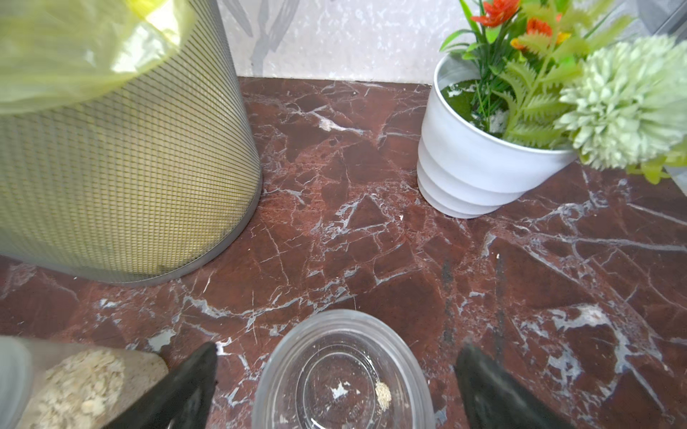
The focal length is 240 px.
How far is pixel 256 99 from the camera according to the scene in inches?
14.57

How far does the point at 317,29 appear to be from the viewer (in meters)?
0.370

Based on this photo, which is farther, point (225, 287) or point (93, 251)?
point (225, 287)

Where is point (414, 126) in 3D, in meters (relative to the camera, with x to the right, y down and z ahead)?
(0.112, -0.119, 0.342)

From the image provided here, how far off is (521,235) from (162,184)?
332 millimetres

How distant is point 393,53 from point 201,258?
393mm

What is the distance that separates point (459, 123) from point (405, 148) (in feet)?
0.480

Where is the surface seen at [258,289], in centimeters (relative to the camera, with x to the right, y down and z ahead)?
(-7.3, 6.6, 23.0)

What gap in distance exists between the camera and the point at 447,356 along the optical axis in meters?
0.204

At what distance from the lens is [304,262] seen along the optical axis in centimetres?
24.3

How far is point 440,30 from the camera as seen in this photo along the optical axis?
1.193 ft

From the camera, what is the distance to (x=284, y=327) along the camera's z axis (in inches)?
8.43

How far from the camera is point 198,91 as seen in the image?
151 millimetres

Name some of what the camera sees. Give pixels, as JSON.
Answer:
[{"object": "empty jar", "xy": [342, 390]}]

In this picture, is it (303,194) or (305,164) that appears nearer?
(303,194)

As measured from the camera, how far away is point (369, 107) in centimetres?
36.1

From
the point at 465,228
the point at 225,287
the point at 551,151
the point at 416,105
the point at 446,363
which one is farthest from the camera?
the point at 416,105

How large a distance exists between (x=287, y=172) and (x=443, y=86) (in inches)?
7.49
